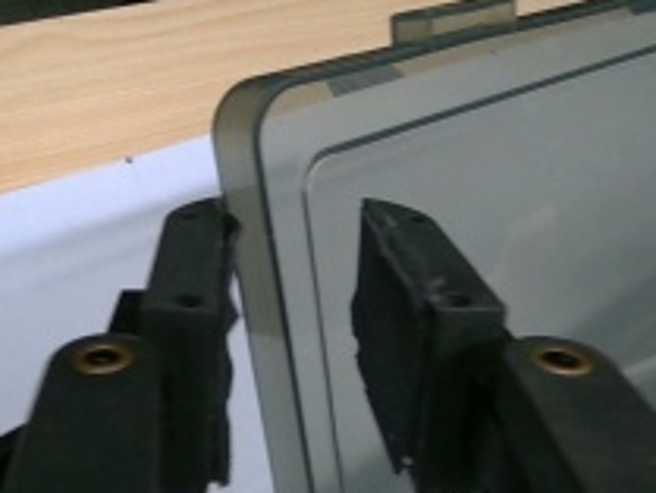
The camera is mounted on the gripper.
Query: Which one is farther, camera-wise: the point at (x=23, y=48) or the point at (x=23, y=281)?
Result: Probably the point at (x=23, y=48).
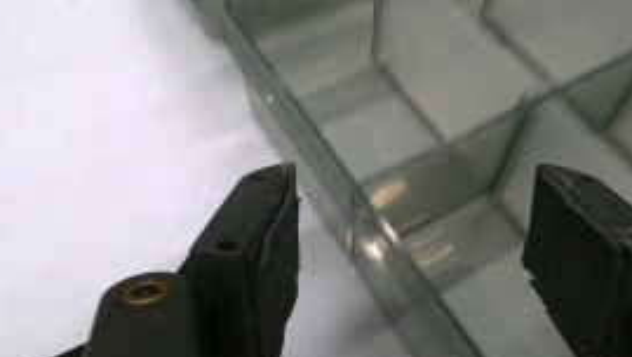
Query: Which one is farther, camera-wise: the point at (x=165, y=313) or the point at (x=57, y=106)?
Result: Probably the point at (x=57, y=106).
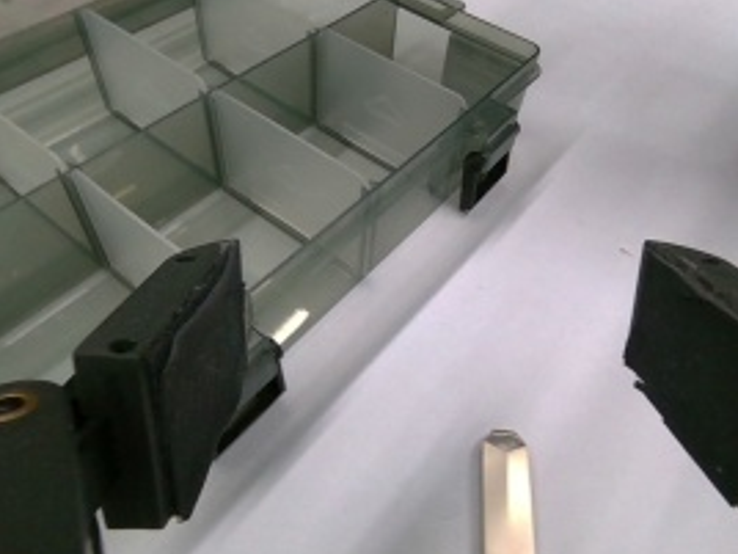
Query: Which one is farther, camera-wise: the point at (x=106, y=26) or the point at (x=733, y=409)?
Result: Probably the point at (x=106, y=26).
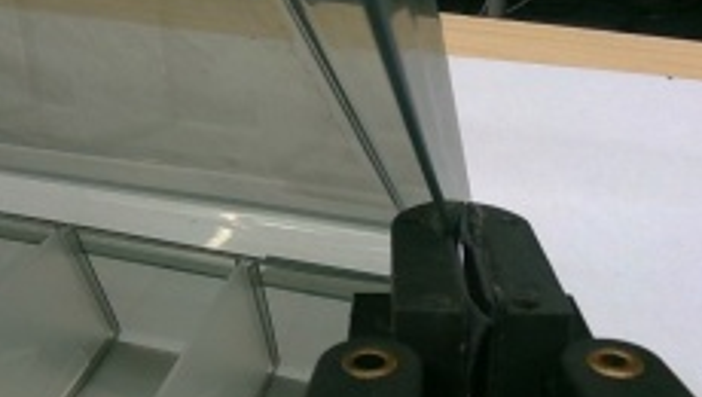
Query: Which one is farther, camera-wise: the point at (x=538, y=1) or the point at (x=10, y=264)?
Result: Probably the point at (x=538, y=1).
